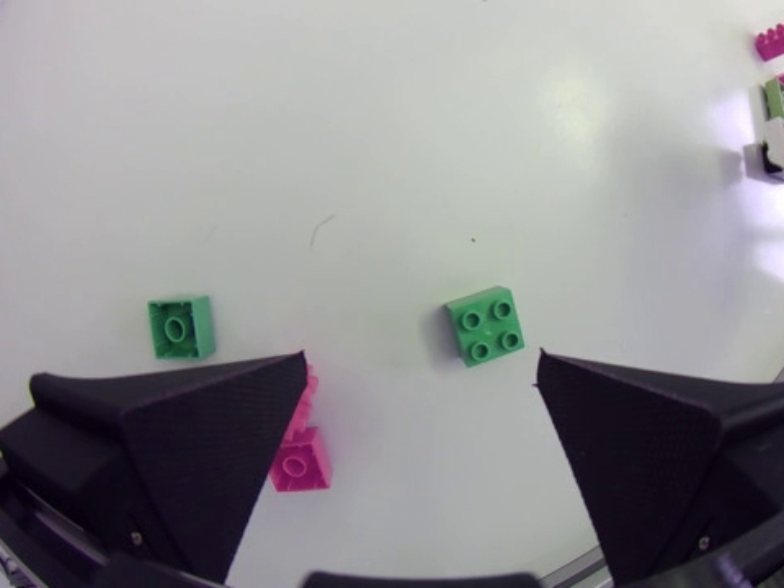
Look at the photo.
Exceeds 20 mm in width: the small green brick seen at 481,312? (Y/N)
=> Y
